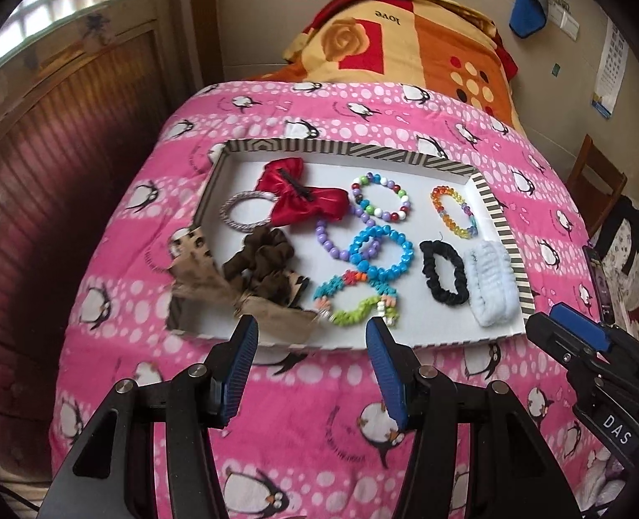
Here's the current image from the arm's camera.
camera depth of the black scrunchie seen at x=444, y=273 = 9.5 inches
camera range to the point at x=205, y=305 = 7.9 inches
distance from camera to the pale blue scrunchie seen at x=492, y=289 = 7.9 inches
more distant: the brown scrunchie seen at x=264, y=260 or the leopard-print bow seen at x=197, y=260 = the brown scrunchie
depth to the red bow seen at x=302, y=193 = 9.7 inches
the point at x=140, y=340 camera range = 7.1 inches
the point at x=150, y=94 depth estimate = 15.0 inches
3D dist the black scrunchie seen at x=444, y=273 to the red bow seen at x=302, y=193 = 6.5 inches
